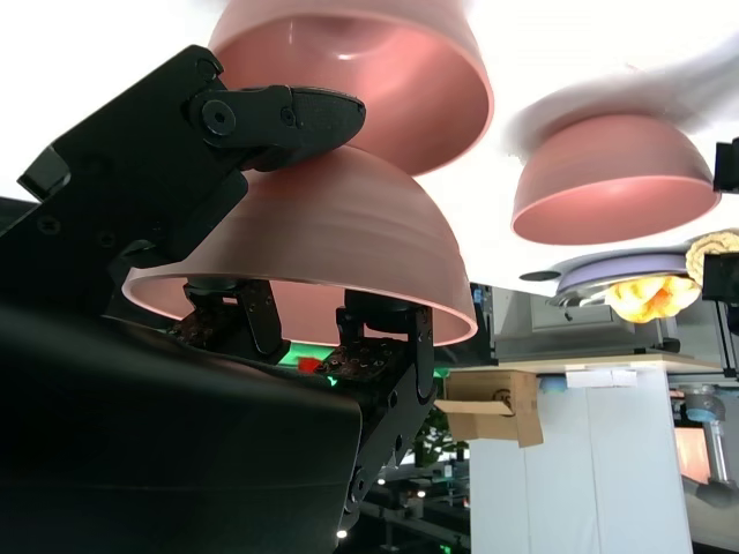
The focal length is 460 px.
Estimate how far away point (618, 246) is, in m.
0.494
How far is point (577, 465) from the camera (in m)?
1.944
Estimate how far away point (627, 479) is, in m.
1.803
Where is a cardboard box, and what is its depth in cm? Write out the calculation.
Location: (489, 404)
Edge pixels: (440, 409), (536, 409)
Apparent size = 536 − 440 = 96 px
True size ≈ 40.2 cm
Depth = focal length × true size ÷ apparent size = 460 × 40.2 ÷ 96 = 192.6 cm
